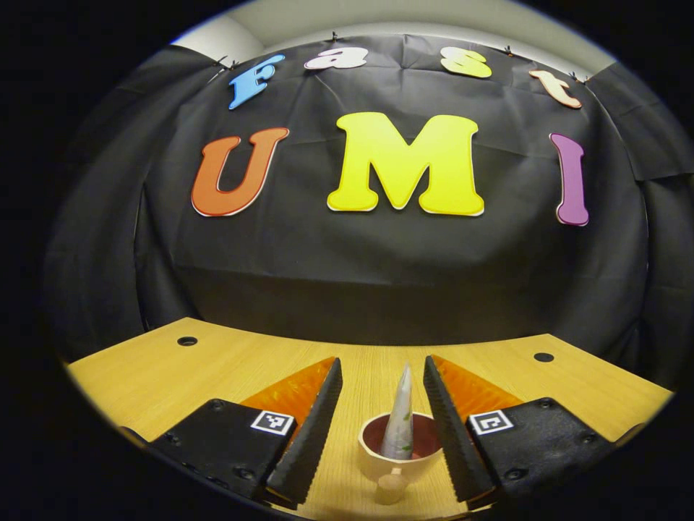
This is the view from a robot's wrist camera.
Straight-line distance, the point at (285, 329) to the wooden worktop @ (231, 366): 17.9 cm.
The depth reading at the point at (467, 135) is 42.8 cm.
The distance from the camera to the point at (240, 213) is 51.2 cm.
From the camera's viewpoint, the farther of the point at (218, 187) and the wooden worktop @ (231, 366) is the point at (218, 187).
